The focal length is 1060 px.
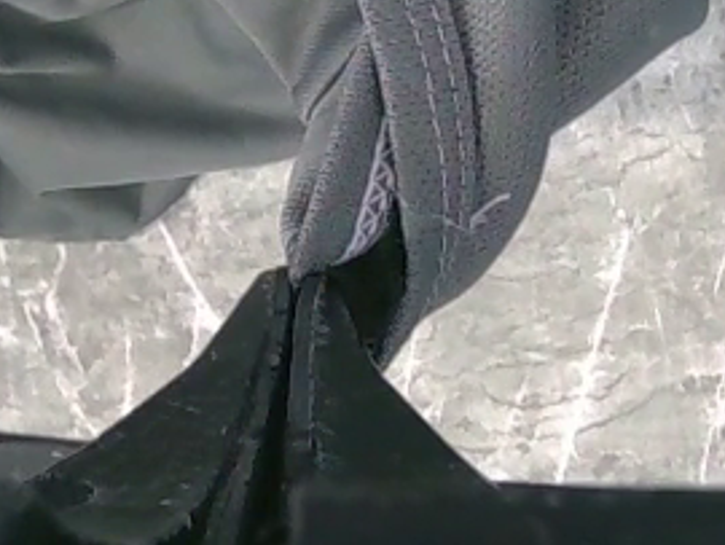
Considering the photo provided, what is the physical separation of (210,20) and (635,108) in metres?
0.111

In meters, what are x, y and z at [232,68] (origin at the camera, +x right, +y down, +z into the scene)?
(-0.035, -0.055, 0.279)

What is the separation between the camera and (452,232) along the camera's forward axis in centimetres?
15.3

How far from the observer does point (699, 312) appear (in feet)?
0.897

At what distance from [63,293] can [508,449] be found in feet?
0.544

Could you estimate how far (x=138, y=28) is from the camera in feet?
0.924

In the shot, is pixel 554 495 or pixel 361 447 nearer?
pixel 554 495

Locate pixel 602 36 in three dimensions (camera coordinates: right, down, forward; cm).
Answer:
(3.8, -3.7, 16.4)

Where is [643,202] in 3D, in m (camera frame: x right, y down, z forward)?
(0.070, -0.018, 0.264)

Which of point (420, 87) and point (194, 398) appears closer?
point (194, 398)

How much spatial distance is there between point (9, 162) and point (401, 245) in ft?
0.603

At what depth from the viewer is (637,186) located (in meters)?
0.262

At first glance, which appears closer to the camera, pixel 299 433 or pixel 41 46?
pixel 299 433

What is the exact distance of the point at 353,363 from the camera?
0.353ft

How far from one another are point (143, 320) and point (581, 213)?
0.541ft

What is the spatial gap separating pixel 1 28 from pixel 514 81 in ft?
0.602

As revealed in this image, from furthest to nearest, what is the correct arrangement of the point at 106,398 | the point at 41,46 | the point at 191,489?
1. the point at 106,398
2. the point at 41,46
3. the point at 191,489

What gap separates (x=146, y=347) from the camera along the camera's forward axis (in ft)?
1.222

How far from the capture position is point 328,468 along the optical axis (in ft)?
0.269

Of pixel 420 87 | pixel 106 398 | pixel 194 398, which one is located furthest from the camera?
pixel 106 398

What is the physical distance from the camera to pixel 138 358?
0.378m

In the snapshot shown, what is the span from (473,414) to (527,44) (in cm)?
19.1

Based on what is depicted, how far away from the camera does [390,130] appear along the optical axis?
0.481 feet
